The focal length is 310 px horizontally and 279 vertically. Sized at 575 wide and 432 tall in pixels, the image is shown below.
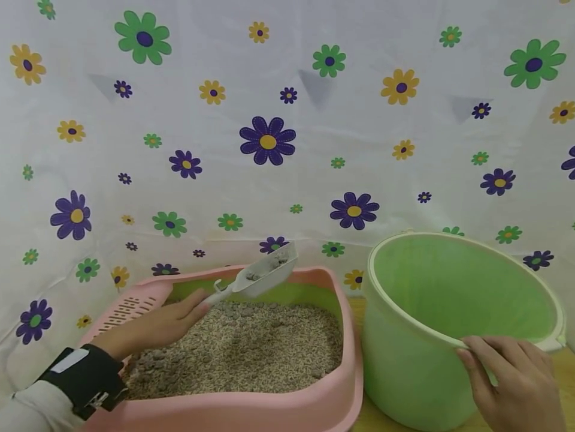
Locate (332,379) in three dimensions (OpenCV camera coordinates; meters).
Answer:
(0.060, 0.240, 0.402)

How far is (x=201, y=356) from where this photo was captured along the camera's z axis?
1.971 ft

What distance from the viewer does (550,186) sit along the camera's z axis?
54.0cm

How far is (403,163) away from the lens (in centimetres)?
54.9

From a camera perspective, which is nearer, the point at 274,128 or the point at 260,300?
the point at 274,128

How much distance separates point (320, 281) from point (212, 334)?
25.5 cm

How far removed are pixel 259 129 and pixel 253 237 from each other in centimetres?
26.2

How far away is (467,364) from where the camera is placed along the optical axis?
12.71 inches

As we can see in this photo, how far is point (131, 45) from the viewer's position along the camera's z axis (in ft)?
1.53

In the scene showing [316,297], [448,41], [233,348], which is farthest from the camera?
[316,297]

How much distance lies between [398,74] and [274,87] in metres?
0.19

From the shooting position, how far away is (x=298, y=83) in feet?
1.57

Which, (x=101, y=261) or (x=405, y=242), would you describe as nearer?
(x=405, y=242)

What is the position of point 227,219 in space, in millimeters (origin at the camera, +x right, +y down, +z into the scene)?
(-122, 9, 640)

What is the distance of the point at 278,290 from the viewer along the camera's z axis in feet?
2.23

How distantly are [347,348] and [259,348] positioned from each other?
0.23 metres

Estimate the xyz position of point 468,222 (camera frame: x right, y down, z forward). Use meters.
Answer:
(0.374, 0.014, 0.607)

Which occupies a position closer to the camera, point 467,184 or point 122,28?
point 122,28

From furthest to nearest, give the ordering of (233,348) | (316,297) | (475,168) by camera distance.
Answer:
(316,297) → (233,348) → (475,168)

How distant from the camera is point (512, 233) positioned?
0.61 metres

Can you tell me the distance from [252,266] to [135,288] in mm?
278

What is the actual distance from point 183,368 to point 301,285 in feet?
0.92

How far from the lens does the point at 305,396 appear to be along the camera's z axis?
1.271 feet
